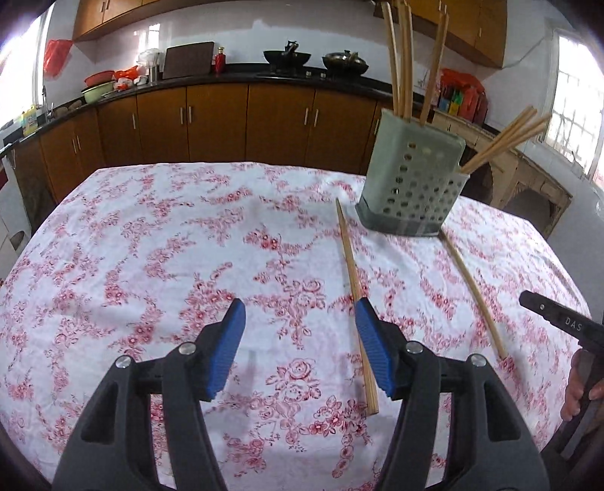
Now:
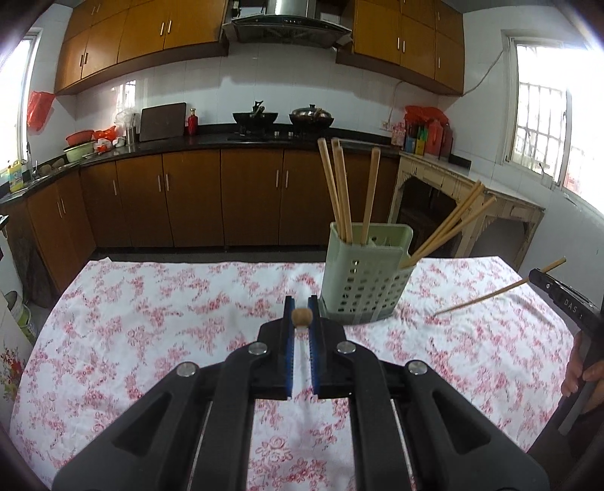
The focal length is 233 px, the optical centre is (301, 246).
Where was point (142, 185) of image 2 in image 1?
[163, 118]
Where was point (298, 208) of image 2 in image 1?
[325, 149]
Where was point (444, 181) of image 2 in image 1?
[478, 140]
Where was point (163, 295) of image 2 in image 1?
[174, 188]
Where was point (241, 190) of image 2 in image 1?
[267, 125]
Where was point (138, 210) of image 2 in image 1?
[157, 144]
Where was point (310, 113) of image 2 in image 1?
[344, 58]
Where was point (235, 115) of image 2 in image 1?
[266, 53]
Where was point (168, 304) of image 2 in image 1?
[178, 196]
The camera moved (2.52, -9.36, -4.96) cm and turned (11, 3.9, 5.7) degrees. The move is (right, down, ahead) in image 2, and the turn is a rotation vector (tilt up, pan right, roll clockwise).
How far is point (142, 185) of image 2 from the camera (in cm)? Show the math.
Same point in image 1: (163, 118)
Lens distortion: too large to triangulate
Depth by eye ≈ 121.4 cm
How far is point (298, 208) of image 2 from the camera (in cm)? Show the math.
Same point in image 1: (325, 149)
Lens distortion: too large to triangulate
Depth by eye ≈ 152.2 cm
